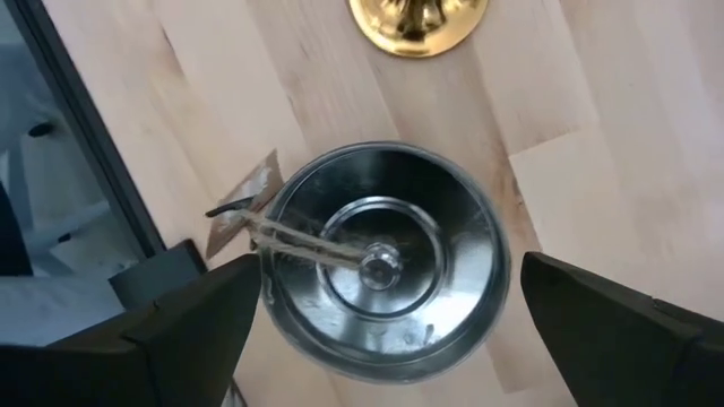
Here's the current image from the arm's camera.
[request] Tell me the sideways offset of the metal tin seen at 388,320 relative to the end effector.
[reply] left by 0.1 cm
